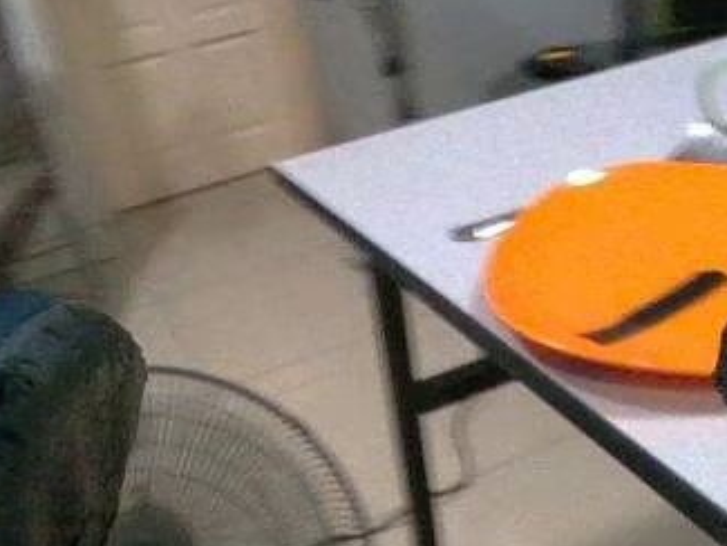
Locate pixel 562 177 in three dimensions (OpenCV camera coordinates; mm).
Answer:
(129, -62, 598)

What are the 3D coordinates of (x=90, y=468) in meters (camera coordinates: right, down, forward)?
(-0.024, 0.017, 0.079)

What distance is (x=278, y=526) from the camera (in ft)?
2.97

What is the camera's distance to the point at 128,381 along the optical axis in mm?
92

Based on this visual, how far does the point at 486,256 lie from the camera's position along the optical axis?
1.651 feet

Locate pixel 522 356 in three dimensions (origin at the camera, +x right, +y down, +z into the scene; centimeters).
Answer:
(7.0, 3.7, 40.5)

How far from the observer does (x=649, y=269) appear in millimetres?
446

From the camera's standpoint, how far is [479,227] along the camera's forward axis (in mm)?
547

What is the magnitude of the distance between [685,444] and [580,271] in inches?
5.56

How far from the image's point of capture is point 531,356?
0.40 m

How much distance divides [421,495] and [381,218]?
1.077 ft

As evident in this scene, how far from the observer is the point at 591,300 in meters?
0.43

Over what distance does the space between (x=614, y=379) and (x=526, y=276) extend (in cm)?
9.7

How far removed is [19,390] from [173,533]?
2.765 feet

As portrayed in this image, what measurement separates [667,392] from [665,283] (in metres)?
0.09

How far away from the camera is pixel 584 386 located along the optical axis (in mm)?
374

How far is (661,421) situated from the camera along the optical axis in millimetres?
343
